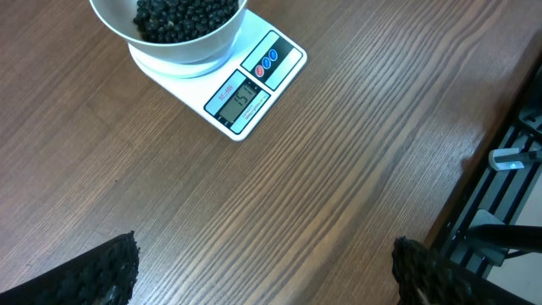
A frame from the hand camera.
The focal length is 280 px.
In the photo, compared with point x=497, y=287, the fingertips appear higher.
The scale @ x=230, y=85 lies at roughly 0.338 m from the camera.
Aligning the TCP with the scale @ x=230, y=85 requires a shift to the left.
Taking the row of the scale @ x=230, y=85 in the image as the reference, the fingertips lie below it.
